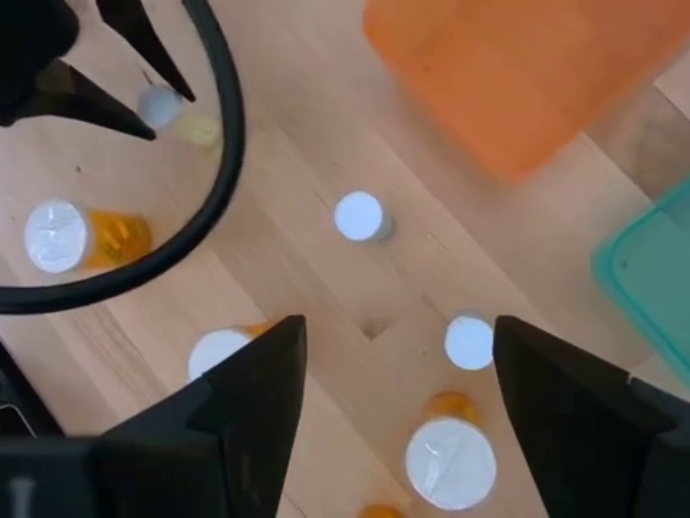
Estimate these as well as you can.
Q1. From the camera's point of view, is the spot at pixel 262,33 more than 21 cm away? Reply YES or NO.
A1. YES

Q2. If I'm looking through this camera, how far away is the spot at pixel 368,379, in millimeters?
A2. 312 mm

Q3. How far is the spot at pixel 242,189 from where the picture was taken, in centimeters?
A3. 33.7 cm

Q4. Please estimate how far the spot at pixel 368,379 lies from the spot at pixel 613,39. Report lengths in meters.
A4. 0.264 m

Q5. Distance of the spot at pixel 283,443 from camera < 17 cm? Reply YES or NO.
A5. YES

